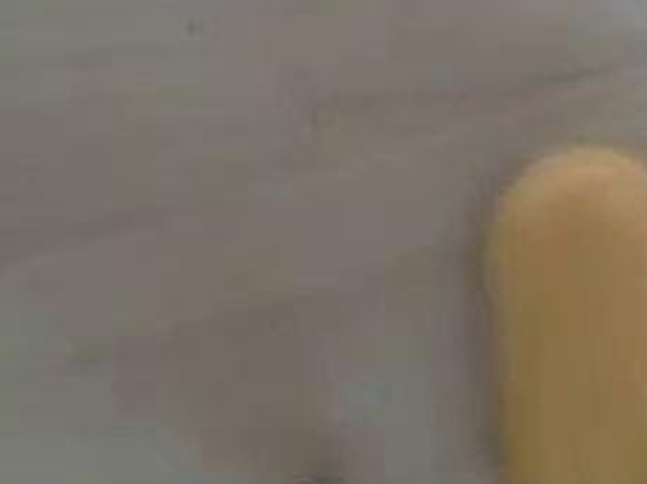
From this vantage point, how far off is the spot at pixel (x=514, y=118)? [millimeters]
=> around 102 mm
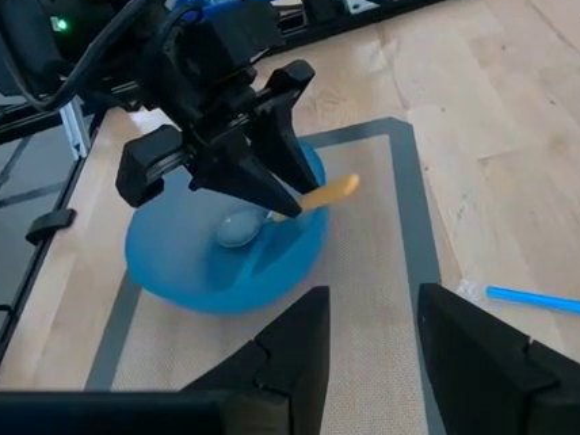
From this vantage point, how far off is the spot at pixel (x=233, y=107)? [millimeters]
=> around 311 mm
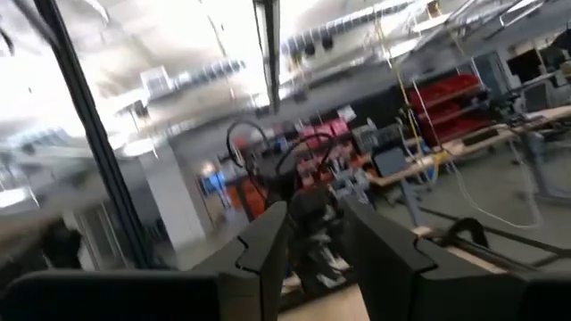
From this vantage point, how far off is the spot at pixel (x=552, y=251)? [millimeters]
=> around 1901 mm
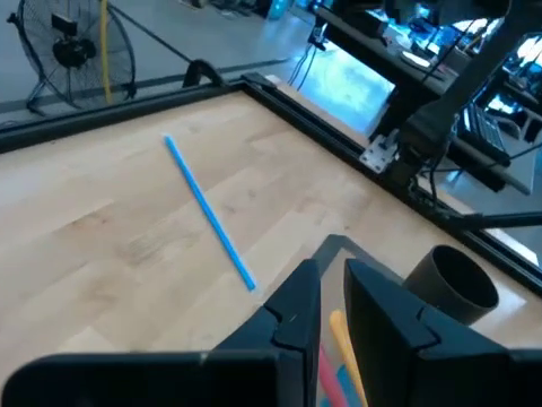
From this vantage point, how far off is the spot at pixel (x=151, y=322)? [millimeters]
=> around 328 mm
